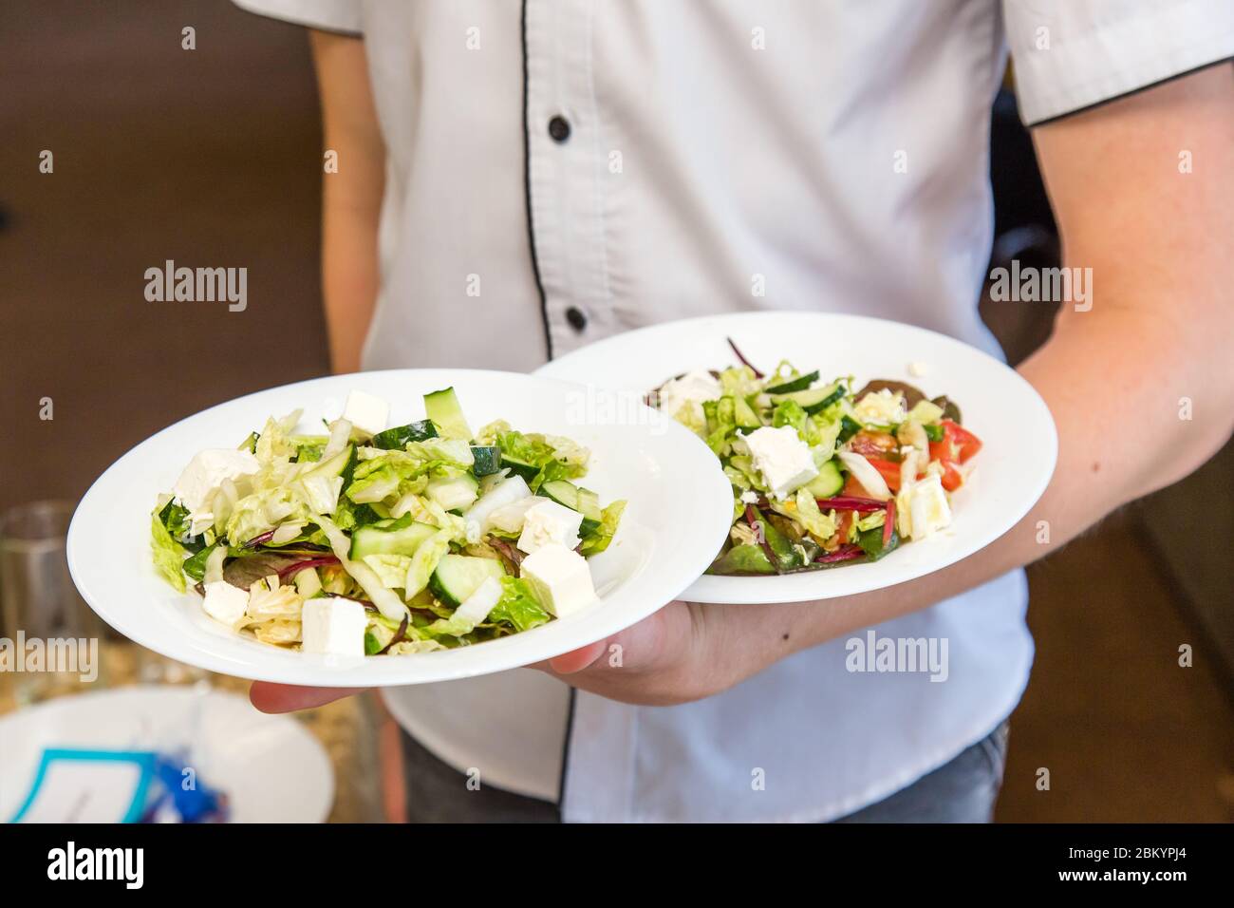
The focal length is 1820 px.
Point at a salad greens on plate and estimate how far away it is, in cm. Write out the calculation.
Position in the image: (383, 533)
Edge pixels: (155, 537), (617, 525)
Apparent span = sqrt((617 - 155)**2 + (537 - 525)**2) = 462 px
Actual span ~ 18.5 cm
Distance from the camera = focal length * actual span / apparent span = 1820 * 18.5 / 462 = 72.9 cm
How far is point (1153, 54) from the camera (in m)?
0.823
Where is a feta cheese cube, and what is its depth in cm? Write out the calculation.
Position in the image: (210, 481)
Edge pixels: (188, 510), (235, 451)
Apparent span = sqrt((235 - 188)**2 + (510 - 451)**2) = 75 px
Actual span ~ 3.1 cm
Distance from the camera = focal length * actual span / apparent span = 1820 * 3.1 / 75 = 75.2 cm
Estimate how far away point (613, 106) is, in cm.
90.7
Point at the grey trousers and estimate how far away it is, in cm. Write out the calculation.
Position in the image: (906, 805)
Edge pixels: (407, 796), (1000, 785)
Apparent span = sqrt((1000 - 407)**2 + (796 - 785)**2) = 593 px
Actual span ~ 33.3 cm
Distance from the camera = focal length * actual span / apparent span = 1820 * 33.3 / 593 = 102.2 cm
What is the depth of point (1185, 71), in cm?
82.2
